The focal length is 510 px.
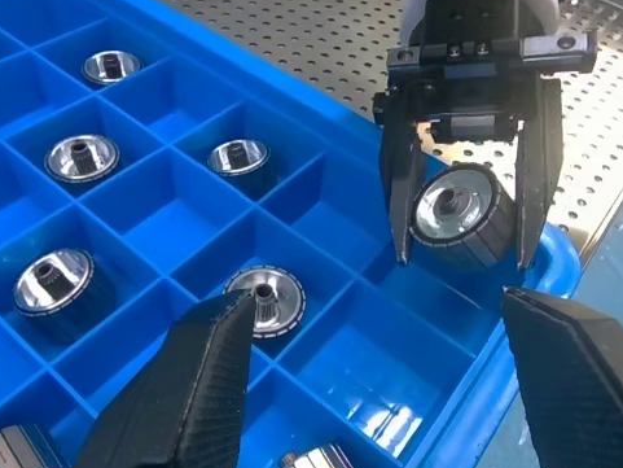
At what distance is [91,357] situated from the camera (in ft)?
0.641

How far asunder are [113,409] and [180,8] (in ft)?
1.387

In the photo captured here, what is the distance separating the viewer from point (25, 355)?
0.195 metres

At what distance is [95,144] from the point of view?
0.263 meters

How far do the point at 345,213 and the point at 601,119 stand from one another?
0.772ft

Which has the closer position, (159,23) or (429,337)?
(429,337)

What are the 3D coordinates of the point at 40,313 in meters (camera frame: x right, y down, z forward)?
(-0.108, 0.032, 0.203)

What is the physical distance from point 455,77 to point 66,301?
0.592 feet

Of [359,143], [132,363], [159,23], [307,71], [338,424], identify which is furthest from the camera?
[307,71]

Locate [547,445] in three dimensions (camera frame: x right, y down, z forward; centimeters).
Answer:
(3.9, 3.5, 8.0)

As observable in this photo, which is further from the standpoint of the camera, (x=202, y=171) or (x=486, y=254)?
(x=202, y=171)

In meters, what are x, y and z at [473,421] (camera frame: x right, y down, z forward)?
(0.052, 0.061, 0.161)

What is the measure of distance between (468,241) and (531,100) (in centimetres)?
6.4

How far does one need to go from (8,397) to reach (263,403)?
0.292 ft

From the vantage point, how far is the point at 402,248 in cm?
19.8

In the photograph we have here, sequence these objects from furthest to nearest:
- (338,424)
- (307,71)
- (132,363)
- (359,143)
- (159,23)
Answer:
1. (307,71)
2. (159,23)
3. (359,143)
4. (132,363)
5. (338,424)

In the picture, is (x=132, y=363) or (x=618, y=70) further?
(x=618, y=70)

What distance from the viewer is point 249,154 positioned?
0.270 meters

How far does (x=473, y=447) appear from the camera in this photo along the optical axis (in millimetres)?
154

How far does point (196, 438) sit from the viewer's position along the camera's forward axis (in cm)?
6.5

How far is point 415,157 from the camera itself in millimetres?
206

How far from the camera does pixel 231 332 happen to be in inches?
3.36

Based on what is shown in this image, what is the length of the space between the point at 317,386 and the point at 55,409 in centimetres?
10.0
